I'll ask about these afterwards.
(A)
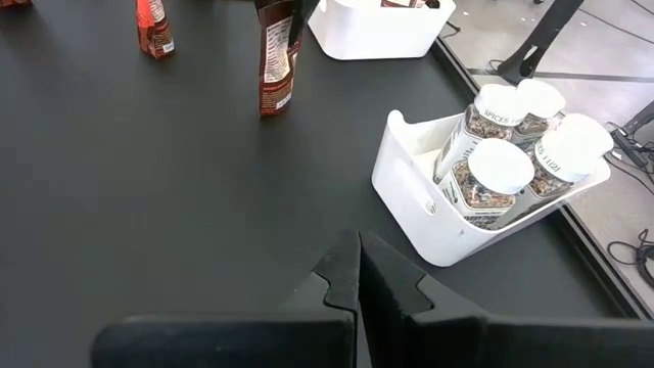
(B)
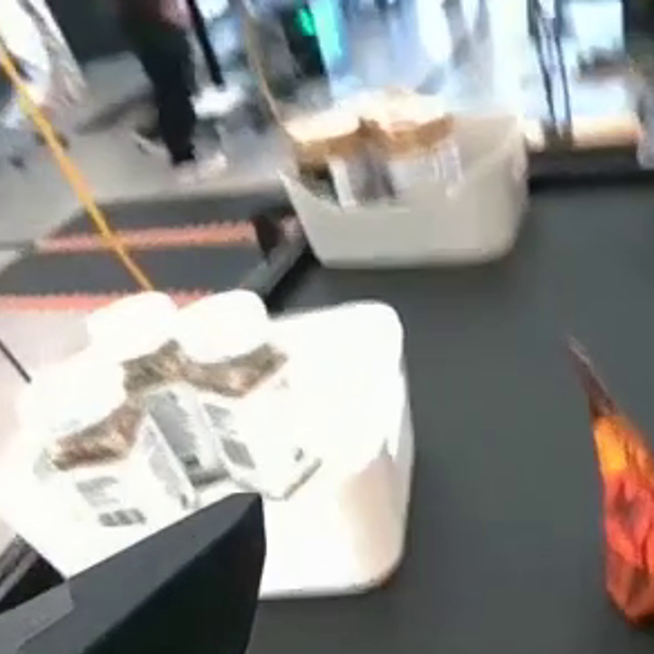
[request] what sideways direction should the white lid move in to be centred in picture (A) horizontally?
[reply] Left.
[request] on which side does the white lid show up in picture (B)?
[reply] Left.
